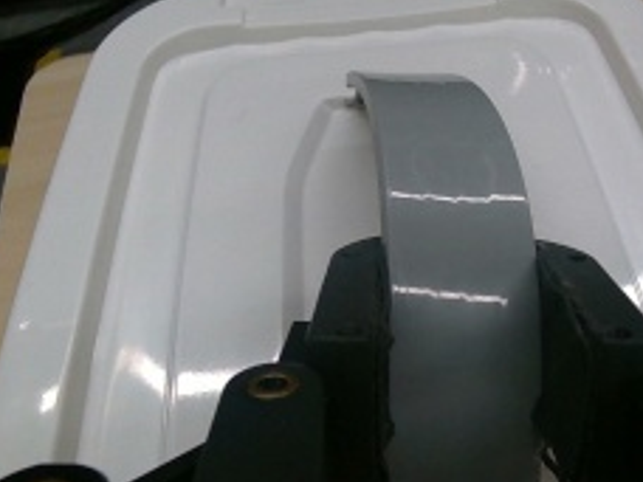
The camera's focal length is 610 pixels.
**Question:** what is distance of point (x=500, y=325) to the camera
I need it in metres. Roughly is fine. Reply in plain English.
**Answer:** Roughly 0.10 m from the viewpoint.

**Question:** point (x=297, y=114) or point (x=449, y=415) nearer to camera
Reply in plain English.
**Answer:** Point (x=449, y=415) sits closer.

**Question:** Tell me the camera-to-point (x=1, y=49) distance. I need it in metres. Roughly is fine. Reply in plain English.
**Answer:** That's 1.55 m.

